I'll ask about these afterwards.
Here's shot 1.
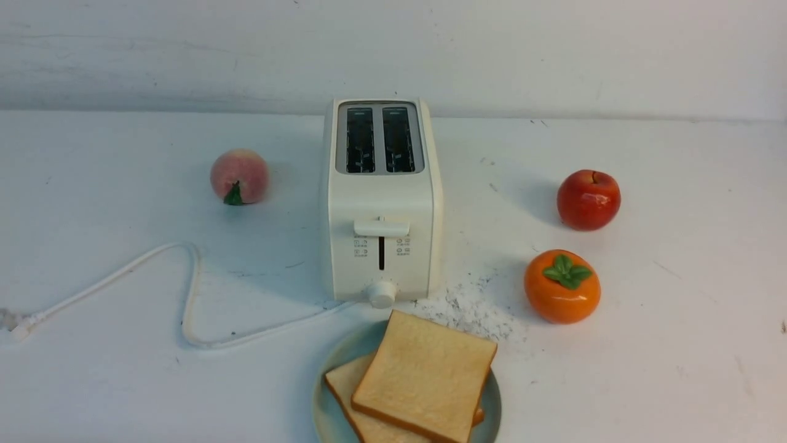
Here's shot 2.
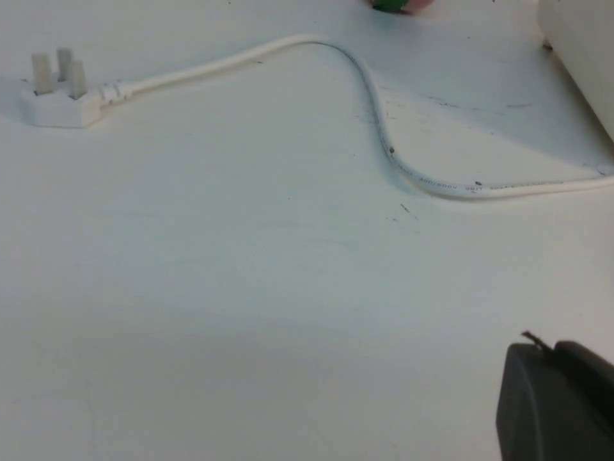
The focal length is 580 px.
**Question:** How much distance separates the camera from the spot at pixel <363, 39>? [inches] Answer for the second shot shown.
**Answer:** 16.9 in

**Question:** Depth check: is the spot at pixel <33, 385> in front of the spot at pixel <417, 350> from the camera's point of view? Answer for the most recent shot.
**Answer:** yes

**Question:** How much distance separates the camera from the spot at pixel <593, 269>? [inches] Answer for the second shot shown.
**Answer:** 12.3 in

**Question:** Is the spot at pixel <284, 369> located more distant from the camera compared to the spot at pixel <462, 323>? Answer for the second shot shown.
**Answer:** no

